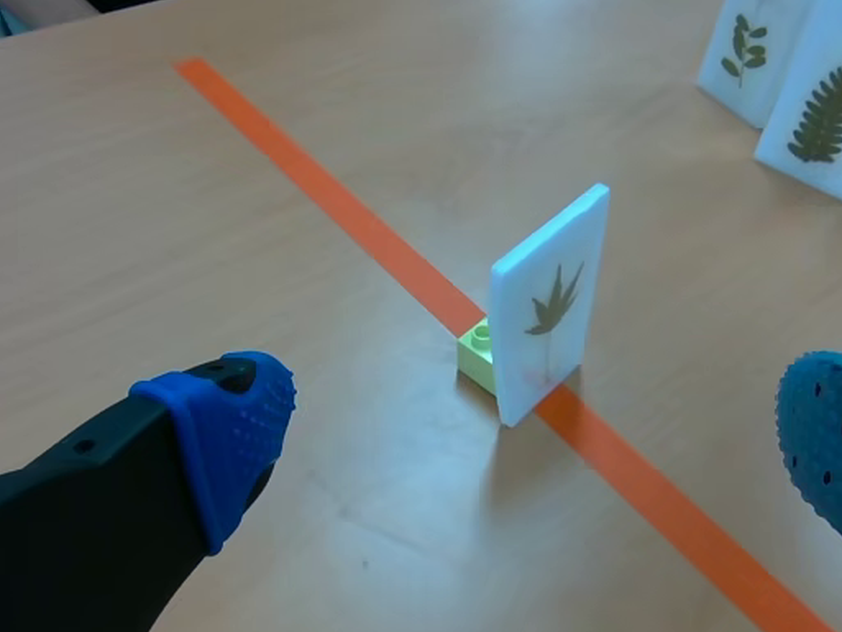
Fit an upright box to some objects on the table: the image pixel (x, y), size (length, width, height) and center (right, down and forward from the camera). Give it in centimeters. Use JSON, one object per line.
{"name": "white leaf print card", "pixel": [542, 293], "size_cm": [5.7, 1.5, 9.0], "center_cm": [4.5, 0.6, 23.3]}

